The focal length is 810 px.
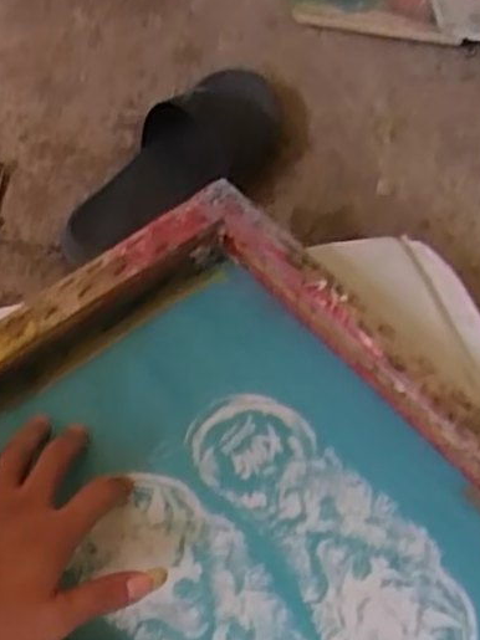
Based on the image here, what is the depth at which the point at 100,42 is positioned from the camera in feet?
2.879

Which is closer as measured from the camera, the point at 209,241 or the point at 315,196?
the point at 209,241

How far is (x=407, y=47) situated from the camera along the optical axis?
904 mm

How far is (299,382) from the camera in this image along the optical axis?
61.2 cm

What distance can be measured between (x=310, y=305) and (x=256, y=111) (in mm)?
276

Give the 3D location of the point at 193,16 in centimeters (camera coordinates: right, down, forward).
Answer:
(-5.2, -32.1, 90.0)

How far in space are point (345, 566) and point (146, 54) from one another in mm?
591

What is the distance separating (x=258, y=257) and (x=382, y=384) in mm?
136

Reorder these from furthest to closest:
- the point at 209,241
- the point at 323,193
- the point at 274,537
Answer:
the point at 323,193 > the point at 209,241 > the point at 274,537

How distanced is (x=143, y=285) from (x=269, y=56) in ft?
1.309

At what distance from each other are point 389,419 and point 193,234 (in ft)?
0.665

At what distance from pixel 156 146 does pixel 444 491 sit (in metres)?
0.395

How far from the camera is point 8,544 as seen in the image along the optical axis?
0.454 meters

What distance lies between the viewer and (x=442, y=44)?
900 mm

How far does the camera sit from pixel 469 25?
905 mm

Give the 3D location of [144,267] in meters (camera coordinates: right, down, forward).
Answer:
(-0.072, -0.038, 0.614)

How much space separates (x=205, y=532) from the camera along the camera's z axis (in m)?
0.539

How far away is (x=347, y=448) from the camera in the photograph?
0.591 metres

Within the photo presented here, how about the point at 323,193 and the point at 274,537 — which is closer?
the point at 274,537

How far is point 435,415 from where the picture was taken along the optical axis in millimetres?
565

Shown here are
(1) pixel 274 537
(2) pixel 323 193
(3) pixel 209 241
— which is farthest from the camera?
(2) pixel 323 193

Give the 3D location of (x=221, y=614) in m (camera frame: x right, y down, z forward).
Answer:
(-0.012, 0.190, 0.509)

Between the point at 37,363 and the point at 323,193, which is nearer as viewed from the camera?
the point at 37,363
